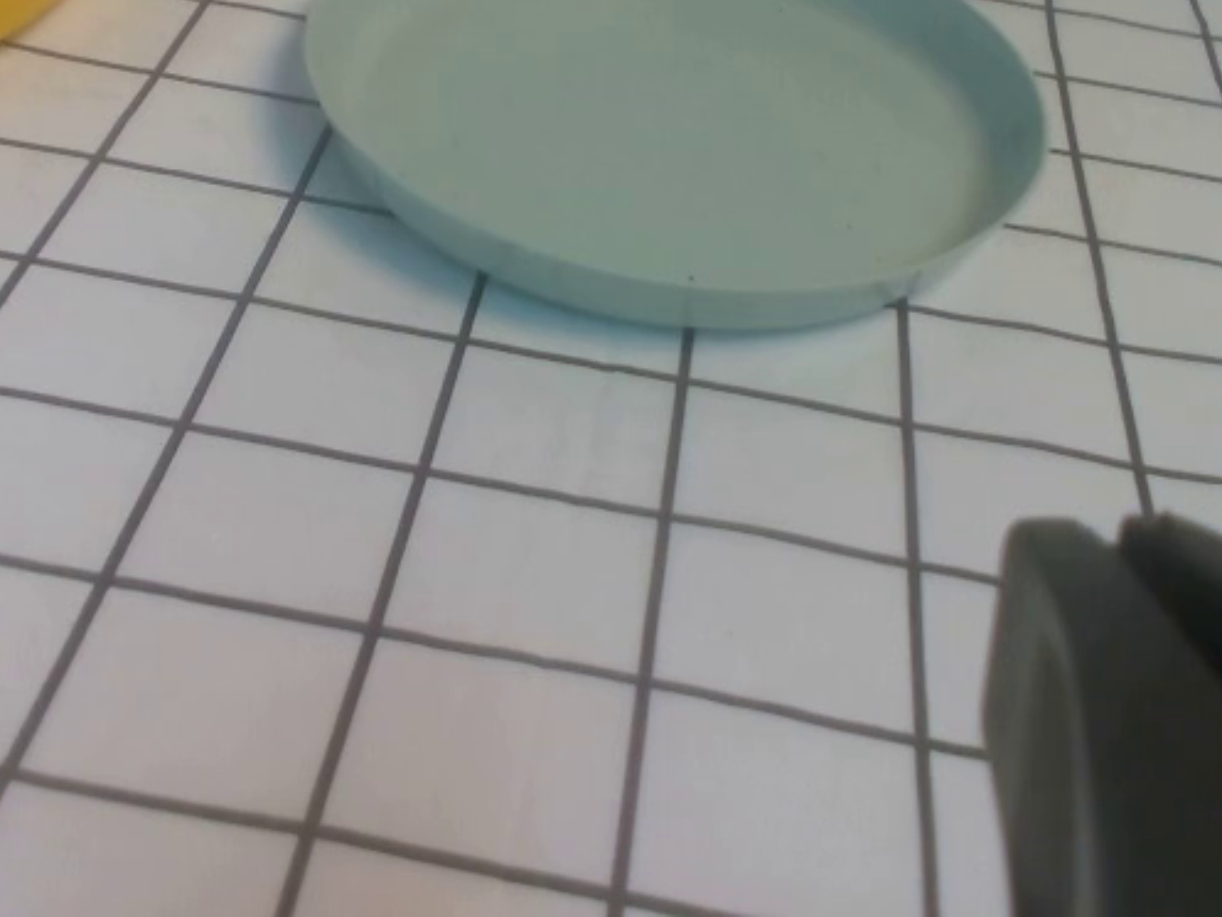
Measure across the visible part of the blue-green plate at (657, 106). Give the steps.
Real size ≈ 18.7 cm
Opposite edges: (306, 48), (1038, 170)
Size in pixels = √((1038 − 306)² + (170 − 48)²) = 742 px
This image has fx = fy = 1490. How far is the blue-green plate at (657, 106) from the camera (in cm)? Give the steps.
Distance from the camera = focal length × real size ÷ size in pixels = 1490 × 18.7 ÷ 742 = 37.6 cm
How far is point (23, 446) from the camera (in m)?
0.302
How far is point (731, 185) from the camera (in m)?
0.383
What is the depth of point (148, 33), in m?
0.415
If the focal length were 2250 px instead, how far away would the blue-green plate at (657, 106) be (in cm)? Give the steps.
Distance from the camera = focal length × real size ÷ size in pixels = 2250 × 18.7 ÷ 742 = 56.7 cm
